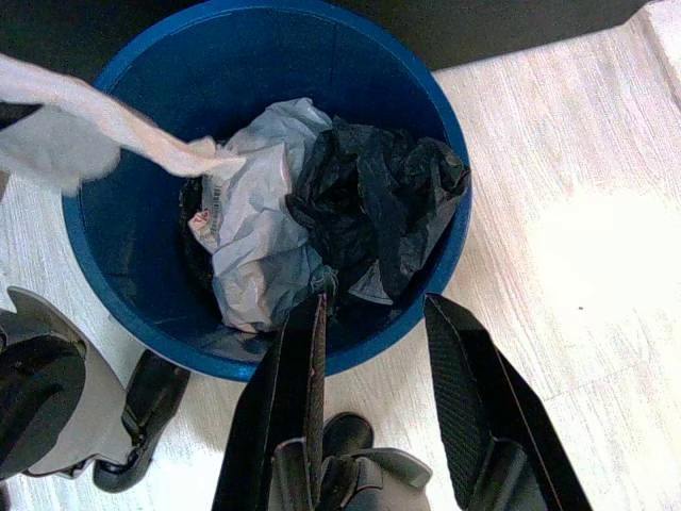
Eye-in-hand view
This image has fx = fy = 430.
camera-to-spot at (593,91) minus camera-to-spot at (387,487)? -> Approximately 39.2 cm
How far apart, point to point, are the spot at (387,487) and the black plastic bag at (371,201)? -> Approximately 20.4 cm
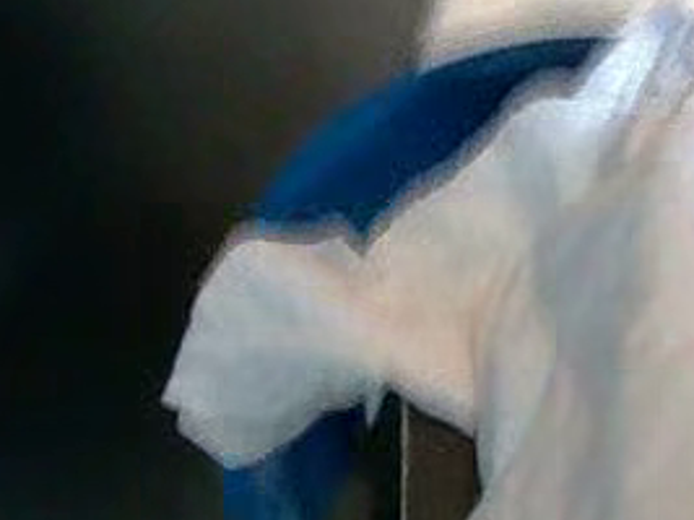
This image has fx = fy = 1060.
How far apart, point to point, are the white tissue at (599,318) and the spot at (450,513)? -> Approximately 1.9 cm
